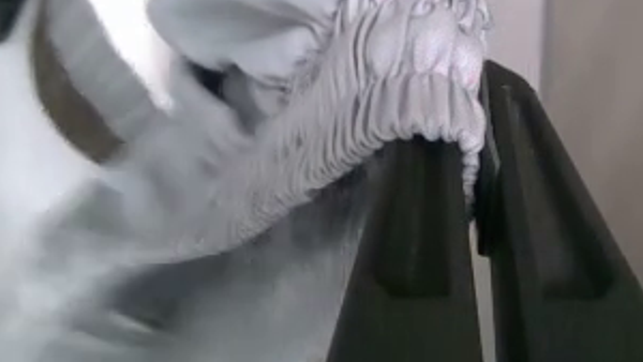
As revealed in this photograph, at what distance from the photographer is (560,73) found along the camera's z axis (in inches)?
50.00

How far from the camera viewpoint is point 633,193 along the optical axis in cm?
107.3

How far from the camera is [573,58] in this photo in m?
1.255

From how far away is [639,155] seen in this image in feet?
3.540

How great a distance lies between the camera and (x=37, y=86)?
2.914 feet

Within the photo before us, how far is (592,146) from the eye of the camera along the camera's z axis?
1.163 meters

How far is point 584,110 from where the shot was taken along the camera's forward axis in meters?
1.198

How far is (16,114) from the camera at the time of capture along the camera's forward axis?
0.889 m

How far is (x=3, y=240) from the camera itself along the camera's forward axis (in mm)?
863

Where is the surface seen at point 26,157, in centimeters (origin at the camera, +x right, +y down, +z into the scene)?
(-35.2, -3.2, 88.7)

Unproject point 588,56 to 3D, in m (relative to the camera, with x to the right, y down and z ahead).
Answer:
(0.492, -0.228, 1.225)

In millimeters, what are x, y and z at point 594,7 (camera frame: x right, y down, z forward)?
(516, -327, 1244)
